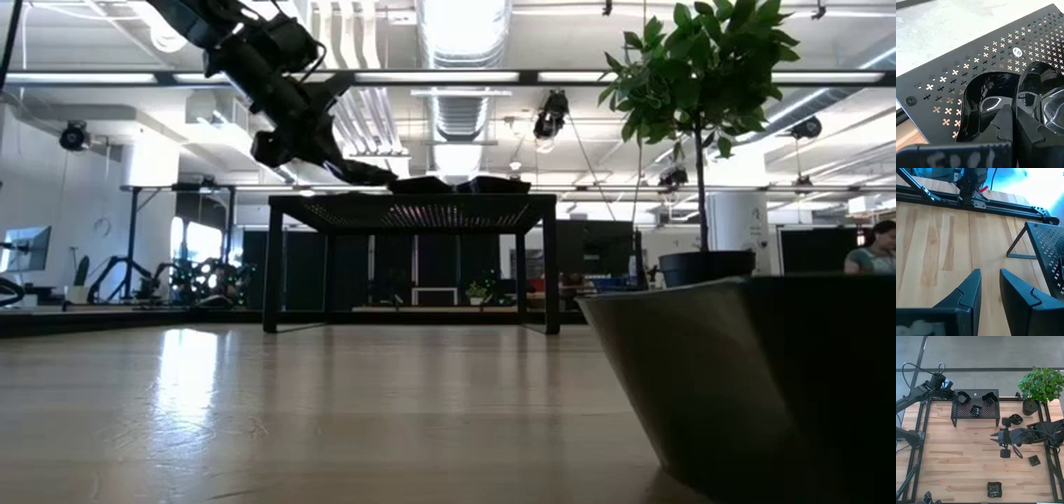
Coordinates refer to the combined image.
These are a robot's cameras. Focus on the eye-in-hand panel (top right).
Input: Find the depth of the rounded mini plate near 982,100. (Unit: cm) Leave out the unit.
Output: 15.8
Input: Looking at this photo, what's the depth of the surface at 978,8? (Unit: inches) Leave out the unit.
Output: 63.2
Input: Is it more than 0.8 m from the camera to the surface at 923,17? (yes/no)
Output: Yes.
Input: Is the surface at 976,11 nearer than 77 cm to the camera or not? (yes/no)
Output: No.
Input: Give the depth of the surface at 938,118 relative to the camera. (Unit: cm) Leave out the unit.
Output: 15.6
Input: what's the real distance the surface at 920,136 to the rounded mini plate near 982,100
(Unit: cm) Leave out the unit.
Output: 18.0
